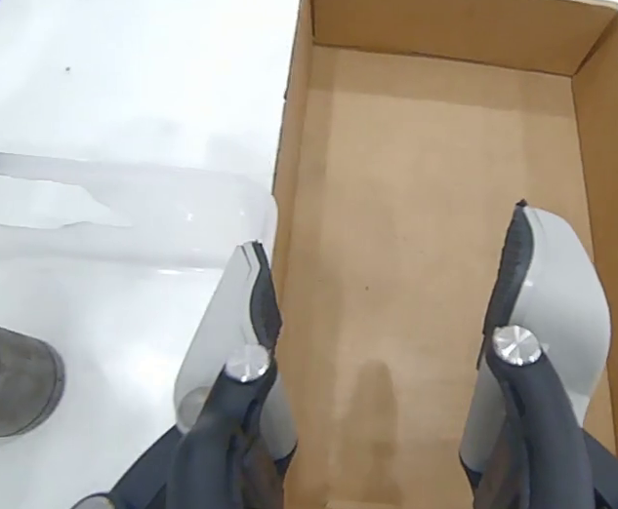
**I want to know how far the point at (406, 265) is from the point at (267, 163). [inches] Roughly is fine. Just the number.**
5

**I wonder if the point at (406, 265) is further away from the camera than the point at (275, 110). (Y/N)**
N

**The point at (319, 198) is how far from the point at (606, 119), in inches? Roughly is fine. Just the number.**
8

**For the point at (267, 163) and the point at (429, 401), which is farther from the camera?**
point at (267, 163)

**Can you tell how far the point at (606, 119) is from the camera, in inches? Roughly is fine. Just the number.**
11

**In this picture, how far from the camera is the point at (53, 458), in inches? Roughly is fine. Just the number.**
11

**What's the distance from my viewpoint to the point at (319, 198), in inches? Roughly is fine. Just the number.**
12

